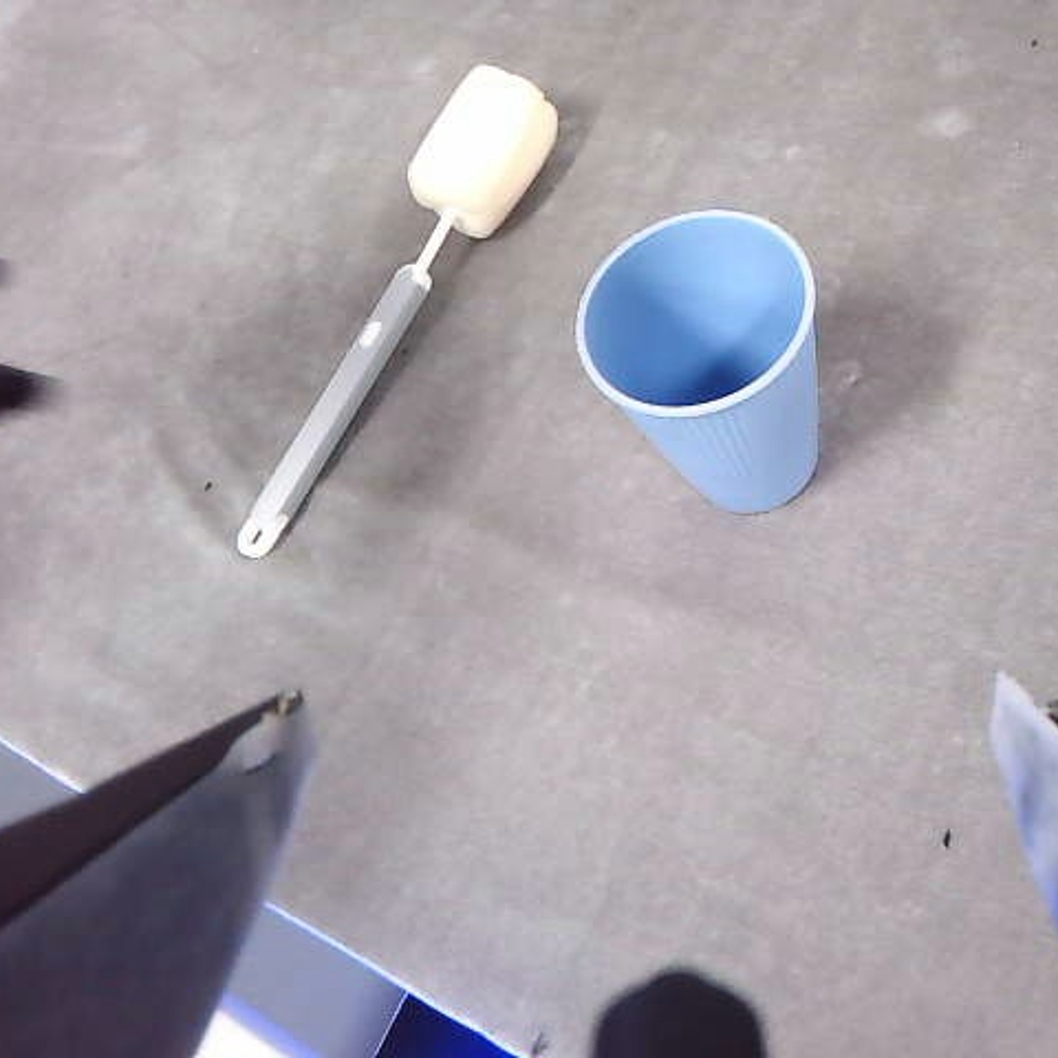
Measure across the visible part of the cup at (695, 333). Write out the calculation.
Real span ≈ 10.4 cm
Edge pixels: (692, 213), (700, 490)
Span in the image = √((700 − 692)² + (490 − 213)²) = 277 px
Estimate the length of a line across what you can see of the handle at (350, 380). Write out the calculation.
Real span ≈ 16.9 cm
Edge pixels: (245, 556), (419, 267)
Span in the image = √((419 − 245)² + (556 − 267)²) = 337 px
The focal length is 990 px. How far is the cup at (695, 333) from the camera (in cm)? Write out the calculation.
Depth = focal length × real span ÷ span in the image = 990 × 10.4 ÷ 277 = 37.2 cm
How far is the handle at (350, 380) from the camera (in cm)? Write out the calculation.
Depth = focal length × real span ÷ span in the image = 990 × 16.9 ÷ 337 = 49.6 cm
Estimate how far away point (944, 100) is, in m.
0.482
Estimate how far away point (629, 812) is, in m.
0.386
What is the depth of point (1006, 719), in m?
0.133
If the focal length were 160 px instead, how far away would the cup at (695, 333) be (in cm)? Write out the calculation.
Depth = focal length × real span ÷ span in the image = 160 × 10.4 ÷ 277 = 6.0 cm
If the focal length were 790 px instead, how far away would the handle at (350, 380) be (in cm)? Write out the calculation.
Depth = focal length × real span ÷ span in the image = 790 × 16.9 ÷ 337 = 39.6 cm
